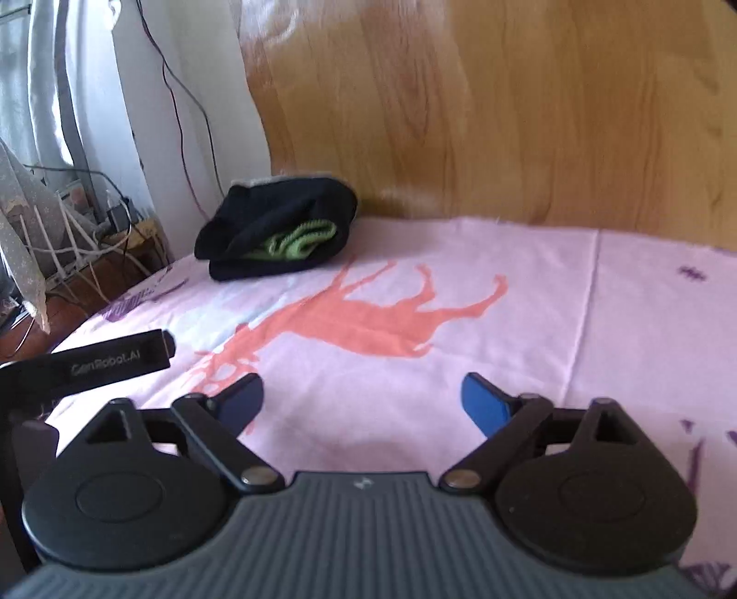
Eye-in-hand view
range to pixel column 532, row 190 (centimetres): 34.7
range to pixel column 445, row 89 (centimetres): 34.2
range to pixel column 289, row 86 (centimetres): 43.4
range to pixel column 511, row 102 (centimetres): 31.1
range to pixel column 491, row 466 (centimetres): 6.2
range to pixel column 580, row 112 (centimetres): 27.3
